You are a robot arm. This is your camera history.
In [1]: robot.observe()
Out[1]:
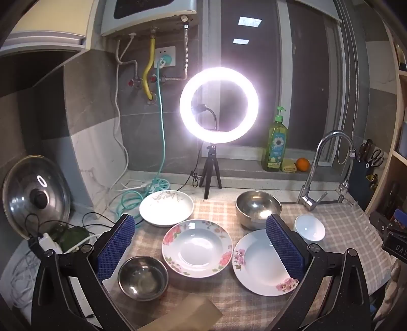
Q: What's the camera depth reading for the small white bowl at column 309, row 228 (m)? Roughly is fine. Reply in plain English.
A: The camera's distance to the small white bowl at column 309, row 228 comes out to 0.37m.
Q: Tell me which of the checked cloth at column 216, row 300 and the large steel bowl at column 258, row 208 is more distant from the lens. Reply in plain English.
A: As for the checked cloth at column 216, row 300 and the large steel bowl at column 258, row 208, the farther away is the large steel bowl.
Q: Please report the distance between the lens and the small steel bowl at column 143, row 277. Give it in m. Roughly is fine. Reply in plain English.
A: The distance between the lens and the small steel bowl at column 143, row 277 is 0.26m.
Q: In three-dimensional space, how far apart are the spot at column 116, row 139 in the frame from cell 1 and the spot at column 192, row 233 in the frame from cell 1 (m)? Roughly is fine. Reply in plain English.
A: The spot at column 116, row 139 in the frame from cell 1 and the spot at column 192, row 233 in the frame from cell 1 sit about 0.51m from each other.
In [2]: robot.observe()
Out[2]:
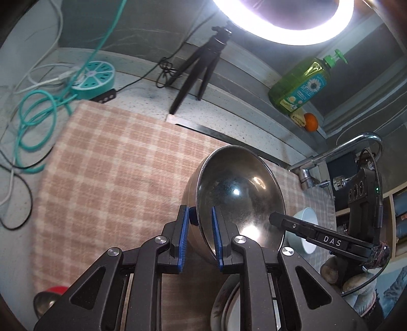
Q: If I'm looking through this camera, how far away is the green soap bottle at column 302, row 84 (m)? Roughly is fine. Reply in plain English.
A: The distance between the lens and the green soap bottle at column 302, row 84 is 0.30m.
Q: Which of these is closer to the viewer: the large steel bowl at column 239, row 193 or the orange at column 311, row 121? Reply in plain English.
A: Looking at the large steel bowl at column 239, row 193 and the orange at column 311, row 121, the camera sits closer to the large steel bowl.
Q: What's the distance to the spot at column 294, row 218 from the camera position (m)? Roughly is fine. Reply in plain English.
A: The spot at column 294, row 218 has a depth from the camera of 0.17m.
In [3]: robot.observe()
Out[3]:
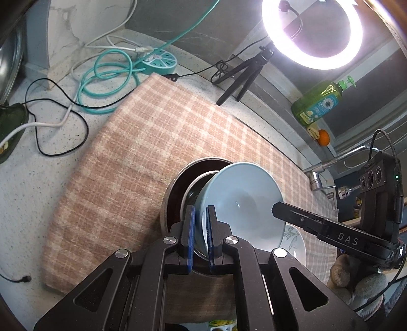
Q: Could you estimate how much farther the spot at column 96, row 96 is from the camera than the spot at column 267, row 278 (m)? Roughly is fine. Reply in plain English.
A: The difference in camera distance, the spot at column 96, row 96 minus the spot at column 267, row 278, is 0.18m.
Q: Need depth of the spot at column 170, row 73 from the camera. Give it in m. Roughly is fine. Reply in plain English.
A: In camera coordinates, the spot at column 170, row 73 has a depth of 0.35m.
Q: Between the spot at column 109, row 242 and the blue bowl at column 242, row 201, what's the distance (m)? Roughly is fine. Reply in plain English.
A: Between the spot at column 109, row 242 and the blue bowl at column 242, row 201, the distance is 0.17m.
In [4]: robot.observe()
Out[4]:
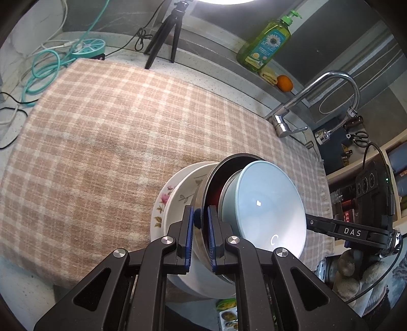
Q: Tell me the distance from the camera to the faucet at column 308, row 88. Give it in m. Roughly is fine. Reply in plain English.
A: The estimated depth of the faucet at column 308, row 88 from the camera is 0.30m.
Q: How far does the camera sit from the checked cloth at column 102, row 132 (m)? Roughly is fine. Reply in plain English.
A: The depth of the checked cloth at column 102, row 132 is 0.20m.
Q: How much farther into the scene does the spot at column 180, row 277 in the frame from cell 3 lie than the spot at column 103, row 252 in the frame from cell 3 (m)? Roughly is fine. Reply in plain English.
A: Compared with the spot at column 103, row 252 in the frame from cell 3, the spot at column 180, row 277 in the frame from cell 3 is farther from the lens by 0.03m.
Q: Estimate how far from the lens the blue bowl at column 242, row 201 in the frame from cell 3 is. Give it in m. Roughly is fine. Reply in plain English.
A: The distance from the camera to the blue bowl at column 242, row 201 in the frame from cell 3 is 0.16m.
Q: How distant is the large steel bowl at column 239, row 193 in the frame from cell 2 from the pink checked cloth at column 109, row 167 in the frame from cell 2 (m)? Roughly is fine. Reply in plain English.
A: Straight-line distance, the pink checked cloth at column 109, row 167 in the frame from cell 2 to the large steel bowl at column 239, row 193 in the frame from cell 2: 0.18m.
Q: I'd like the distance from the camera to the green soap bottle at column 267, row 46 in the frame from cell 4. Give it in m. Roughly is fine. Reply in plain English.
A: From where the picture was taken, the green soap bottle at column 267, row 46 in the frame from cell 4 is about 0.33m away.
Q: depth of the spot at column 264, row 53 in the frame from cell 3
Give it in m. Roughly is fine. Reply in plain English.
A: Along the camera's viewing axis, the spot at column 264, row 53 in the frame from cell 3 is 0.28m out.
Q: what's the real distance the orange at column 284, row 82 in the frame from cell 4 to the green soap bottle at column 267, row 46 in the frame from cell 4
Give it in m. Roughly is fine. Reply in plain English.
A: The real-world distance between the orange at column 284, row 82 in the frame from cell 4 and the green soap bottle at column 267, row 46 in the frame from cell 4 is approximately 0.18m.
